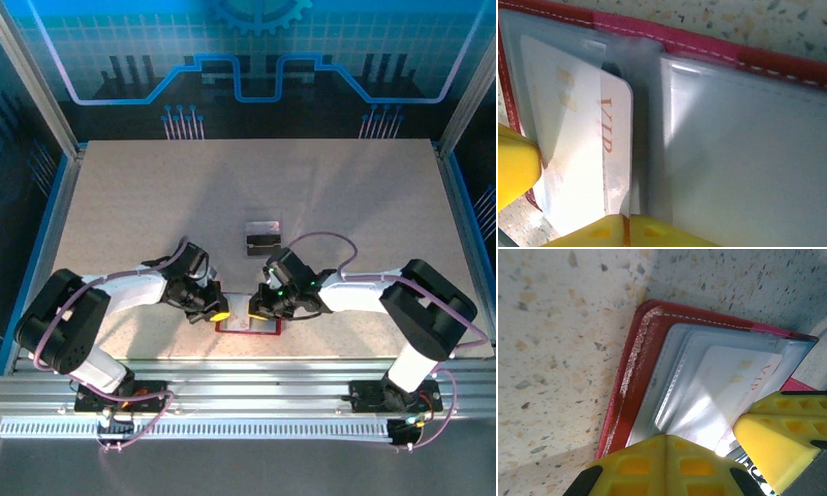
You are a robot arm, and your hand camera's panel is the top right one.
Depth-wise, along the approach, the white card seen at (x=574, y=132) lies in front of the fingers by 3.3cm.
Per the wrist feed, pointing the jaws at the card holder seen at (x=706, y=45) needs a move up.
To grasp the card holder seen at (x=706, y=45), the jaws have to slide right.
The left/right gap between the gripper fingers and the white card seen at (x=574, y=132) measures 1.8cm left.
